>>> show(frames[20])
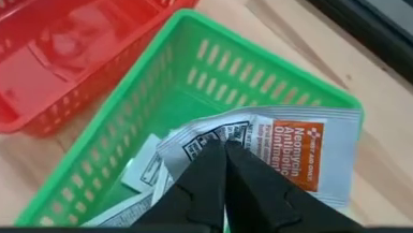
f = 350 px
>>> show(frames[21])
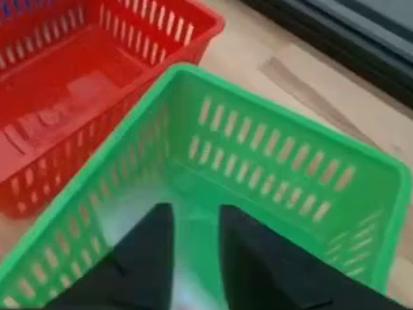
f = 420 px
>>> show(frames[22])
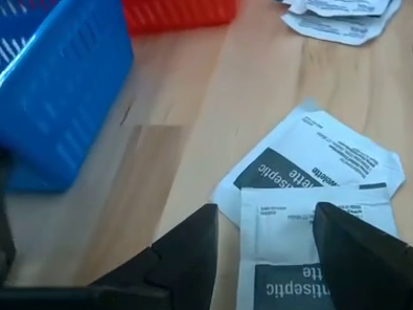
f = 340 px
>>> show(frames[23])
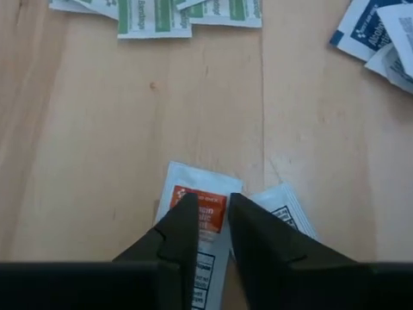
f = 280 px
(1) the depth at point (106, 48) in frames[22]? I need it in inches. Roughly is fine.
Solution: 8 inches
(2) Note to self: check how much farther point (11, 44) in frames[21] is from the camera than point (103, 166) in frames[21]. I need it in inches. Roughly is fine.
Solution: 3 inches
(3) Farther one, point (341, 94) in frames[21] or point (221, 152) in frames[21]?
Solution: Point (341, 94) in frames[21]
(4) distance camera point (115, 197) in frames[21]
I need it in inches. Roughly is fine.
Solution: 7 inches
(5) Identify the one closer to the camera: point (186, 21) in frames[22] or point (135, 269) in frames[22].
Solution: Point (135, 269) in frames[22]
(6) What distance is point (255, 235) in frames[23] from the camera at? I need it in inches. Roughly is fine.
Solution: 3 inches
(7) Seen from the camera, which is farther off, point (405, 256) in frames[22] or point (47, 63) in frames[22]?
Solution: Point (47, 63) in frames[22]
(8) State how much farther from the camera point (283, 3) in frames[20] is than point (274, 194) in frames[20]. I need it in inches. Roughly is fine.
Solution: 8 inches
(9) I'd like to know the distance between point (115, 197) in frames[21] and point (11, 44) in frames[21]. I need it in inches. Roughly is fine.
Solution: 5 inches
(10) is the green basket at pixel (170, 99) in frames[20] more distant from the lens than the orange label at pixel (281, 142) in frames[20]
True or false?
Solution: True
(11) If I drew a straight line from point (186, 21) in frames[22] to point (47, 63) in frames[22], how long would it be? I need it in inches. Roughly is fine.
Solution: 4 inches
